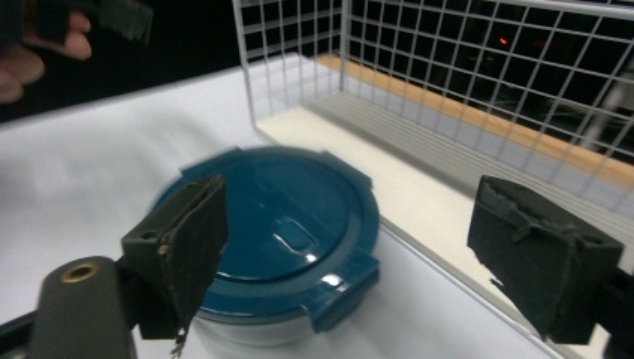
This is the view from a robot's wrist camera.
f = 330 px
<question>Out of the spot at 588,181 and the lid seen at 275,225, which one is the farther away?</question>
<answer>The spot at 588,181</answer>
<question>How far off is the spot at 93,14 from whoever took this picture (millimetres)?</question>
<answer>225 millimetres</answer>
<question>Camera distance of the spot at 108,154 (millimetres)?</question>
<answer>379 millimetres</answer>
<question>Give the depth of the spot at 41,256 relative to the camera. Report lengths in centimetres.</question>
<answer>26.4 centimetres</answer>
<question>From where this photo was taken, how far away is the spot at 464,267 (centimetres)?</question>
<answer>23.8 centimetres</answer>
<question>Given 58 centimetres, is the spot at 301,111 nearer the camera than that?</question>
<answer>Yes</answer>
